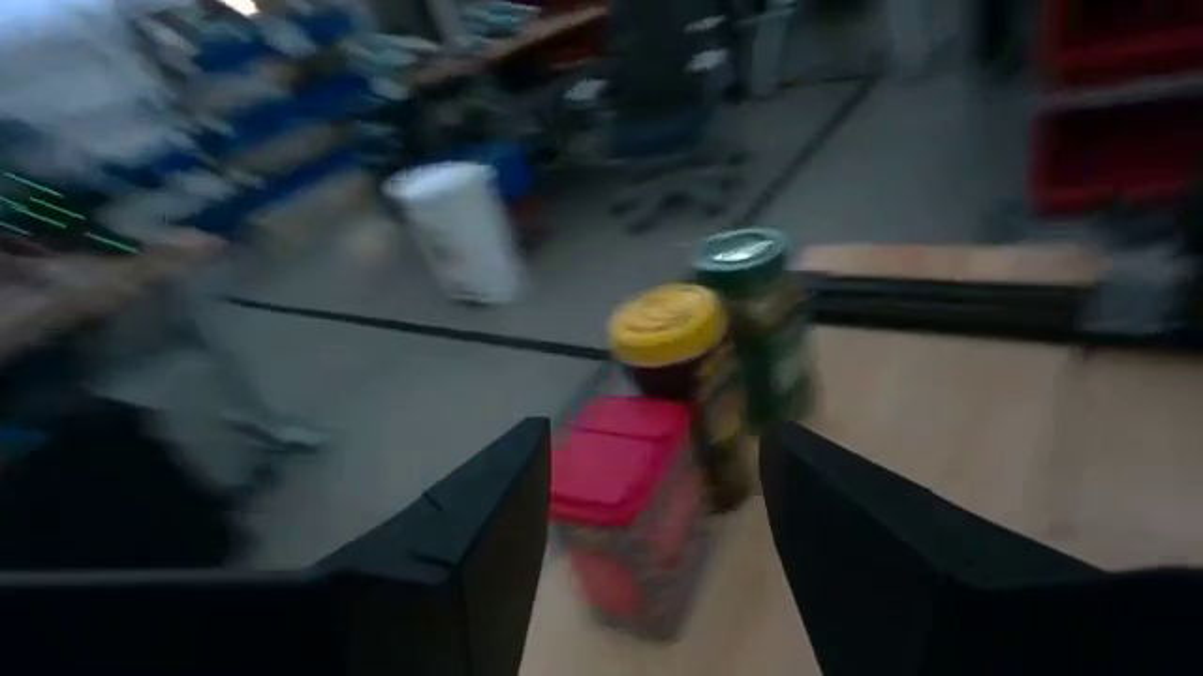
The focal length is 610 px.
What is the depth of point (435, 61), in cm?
345.3
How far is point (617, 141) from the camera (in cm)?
283.6
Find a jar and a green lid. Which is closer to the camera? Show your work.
Jar: at (670, 344), depth ≈ 25.1 cm
Green lid: at (741, 254), depth ≈ 28.8 cm
Compare the depths: 25.1 < 28.8
Answer: jar
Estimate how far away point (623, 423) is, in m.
0.250
